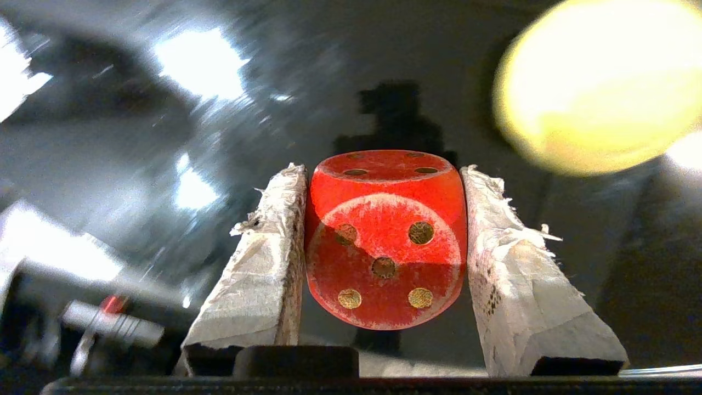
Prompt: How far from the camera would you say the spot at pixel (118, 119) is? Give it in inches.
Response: Approximately 7.4 in.

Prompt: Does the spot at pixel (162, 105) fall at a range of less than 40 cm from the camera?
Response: yep

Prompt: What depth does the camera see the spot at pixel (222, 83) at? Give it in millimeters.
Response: Approximately 177 mm.

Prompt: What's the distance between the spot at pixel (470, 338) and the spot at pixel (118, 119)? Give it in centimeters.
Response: About 22.5 cm, straight-line.

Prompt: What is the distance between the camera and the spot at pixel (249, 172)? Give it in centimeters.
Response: It's 18.7 cm away.

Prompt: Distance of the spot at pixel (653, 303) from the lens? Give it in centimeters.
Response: Estimated at 17.8 cm.

